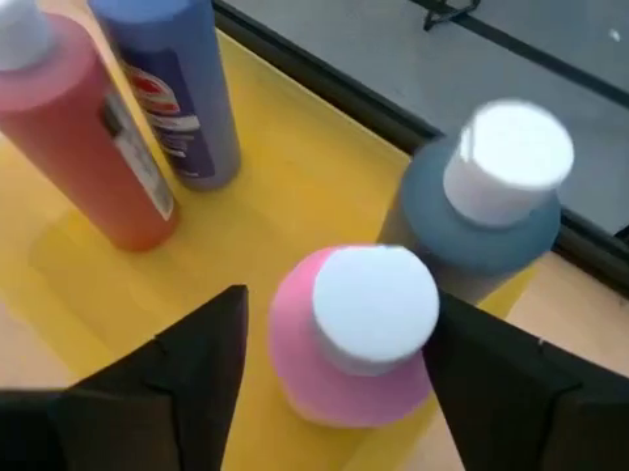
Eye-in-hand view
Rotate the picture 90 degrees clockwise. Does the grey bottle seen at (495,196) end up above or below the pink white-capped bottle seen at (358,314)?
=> below
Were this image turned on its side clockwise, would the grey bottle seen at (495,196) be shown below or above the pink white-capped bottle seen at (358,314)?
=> below
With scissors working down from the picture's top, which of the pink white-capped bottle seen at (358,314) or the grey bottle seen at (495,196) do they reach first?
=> the grey bottle
